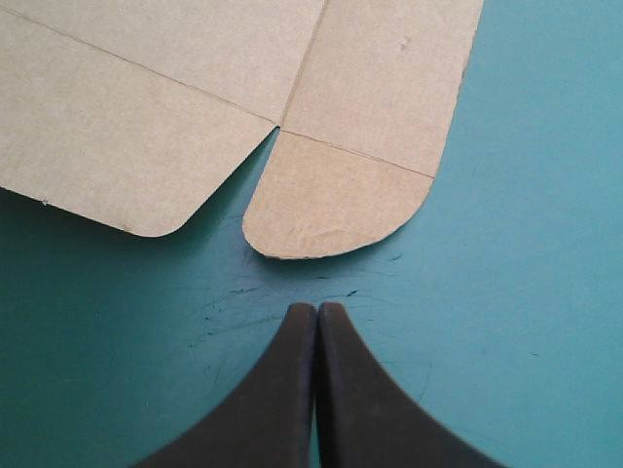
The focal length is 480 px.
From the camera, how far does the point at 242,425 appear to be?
69mm

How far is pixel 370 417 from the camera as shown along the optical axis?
7.2 cm

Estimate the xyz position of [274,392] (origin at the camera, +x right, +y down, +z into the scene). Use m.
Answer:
(-0.006, 0.030, 0.079)

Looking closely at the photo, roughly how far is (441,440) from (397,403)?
11 mm

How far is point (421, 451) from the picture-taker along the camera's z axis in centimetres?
6.3

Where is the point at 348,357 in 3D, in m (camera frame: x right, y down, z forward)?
(0.007, 0.028, 0.091)

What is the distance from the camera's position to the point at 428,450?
2.49 inches

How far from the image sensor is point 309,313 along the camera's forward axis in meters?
0.11

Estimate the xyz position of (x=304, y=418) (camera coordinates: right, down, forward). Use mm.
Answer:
(-1, 31, 73)

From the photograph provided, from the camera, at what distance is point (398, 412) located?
2.90 inches

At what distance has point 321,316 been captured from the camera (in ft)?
0.36

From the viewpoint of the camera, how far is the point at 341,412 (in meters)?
0.07

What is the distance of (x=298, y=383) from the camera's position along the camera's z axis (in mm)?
82
